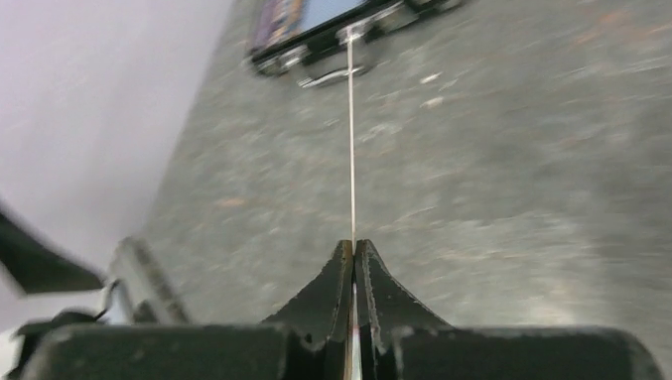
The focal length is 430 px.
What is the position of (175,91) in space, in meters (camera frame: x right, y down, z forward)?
(-0.286, -0.175, 0.784)

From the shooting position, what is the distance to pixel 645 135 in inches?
8.83

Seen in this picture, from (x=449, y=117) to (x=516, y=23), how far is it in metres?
0.081

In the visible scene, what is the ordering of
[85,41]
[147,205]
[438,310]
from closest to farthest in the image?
[438,310], [85,41], [147,205]

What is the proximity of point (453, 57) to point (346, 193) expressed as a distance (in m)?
0.147

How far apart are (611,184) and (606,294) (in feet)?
0.200

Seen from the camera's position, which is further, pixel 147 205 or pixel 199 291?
pixel 147 205

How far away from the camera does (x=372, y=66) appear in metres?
0.412

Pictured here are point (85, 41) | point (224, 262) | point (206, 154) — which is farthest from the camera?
point (85, 41)

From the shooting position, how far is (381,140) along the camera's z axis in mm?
376

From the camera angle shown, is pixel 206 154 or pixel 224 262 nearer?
pixel 224 262

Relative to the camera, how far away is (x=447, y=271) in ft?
0.960

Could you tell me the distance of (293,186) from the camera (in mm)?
456

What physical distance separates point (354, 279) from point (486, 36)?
10.96 inches

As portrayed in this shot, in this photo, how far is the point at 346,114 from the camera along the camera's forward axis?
422 millimetres

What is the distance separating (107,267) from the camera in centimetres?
81.0

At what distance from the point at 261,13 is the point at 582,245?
0.448 m

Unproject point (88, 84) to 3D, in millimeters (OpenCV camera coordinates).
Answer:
(-395, -169, 709)

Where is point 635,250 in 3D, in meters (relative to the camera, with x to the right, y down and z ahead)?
(0.156, 0.032, 0.213)

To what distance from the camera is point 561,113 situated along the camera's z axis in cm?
26.2

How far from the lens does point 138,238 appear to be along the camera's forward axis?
0.767 m

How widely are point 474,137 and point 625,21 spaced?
112 mm

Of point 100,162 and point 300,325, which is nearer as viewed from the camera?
point 300,325
